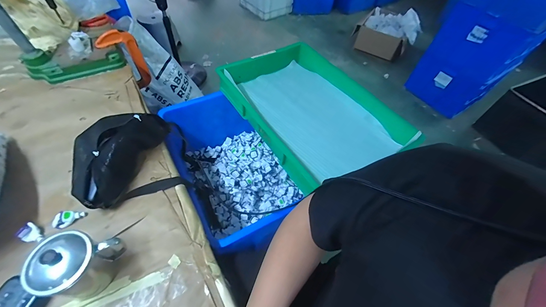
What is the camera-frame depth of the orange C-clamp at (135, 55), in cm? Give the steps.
Edges: (100, 35), (150, 82)
Physical size across the line of sight ~ 25.3 cm
Size in the image = sqrt((150 - 100)**2 + (82 - 35)**2) = 69 px
Focal length ~ 230 px
Depth = focal length * physical size / size in the image = 230 * 25.3 / 69 = 84.3 cm
